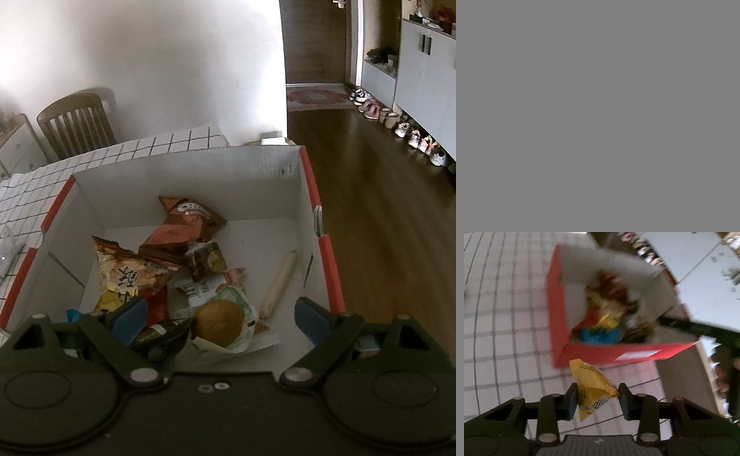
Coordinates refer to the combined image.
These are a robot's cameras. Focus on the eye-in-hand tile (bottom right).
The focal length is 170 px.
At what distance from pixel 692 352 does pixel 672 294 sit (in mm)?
1562

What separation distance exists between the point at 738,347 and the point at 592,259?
32.1 cm

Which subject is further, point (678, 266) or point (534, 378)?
point (678, 266)

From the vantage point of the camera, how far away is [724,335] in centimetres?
19.0

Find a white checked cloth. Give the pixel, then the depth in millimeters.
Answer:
(485, 307), 283 millimeters

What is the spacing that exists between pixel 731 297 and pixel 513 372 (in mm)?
1817

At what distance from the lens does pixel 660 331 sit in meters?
0.431

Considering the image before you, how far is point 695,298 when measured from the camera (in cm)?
166.7

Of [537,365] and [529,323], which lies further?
[529,323]

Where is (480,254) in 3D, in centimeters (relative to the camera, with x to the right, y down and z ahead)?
(-31.7, -23.7, 32.2)

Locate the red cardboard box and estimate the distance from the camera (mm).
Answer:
[557, 307], 265 mm

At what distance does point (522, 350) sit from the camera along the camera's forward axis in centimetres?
28.4

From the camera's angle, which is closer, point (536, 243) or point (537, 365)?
point (537, 365)

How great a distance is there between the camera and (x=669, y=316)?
1.306 ft

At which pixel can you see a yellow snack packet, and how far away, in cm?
(592, 388), 12.4 cm

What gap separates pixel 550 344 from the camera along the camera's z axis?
0.311 m

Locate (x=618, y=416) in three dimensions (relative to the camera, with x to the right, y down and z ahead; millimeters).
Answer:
(31, 136, 304)

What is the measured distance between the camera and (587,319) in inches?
12.75

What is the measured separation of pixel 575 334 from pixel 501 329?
14.4 centimetres

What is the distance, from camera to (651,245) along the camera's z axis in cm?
204.5
